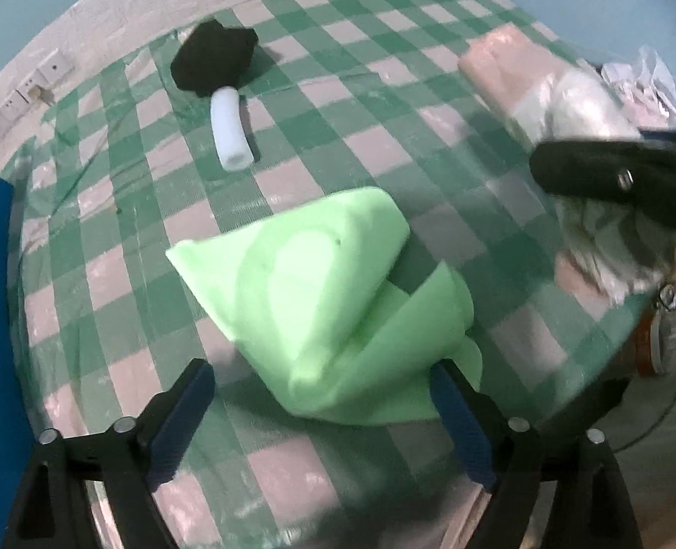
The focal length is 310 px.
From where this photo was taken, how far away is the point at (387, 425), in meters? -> Its depth is about 0.113 meters.
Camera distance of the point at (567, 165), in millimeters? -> Approximately 65 millimeters.
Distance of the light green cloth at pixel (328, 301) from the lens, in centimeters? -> Roughly 13.2 centimeters from the viewpoint.
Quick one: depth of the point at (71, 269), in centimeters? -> About 13.7 centimeters from the camera.
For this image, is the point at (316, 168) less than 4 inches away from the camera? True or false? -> false
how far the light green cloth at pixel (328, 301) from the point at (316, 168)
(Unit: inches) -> Roughly 3.2 inches in a straight line.
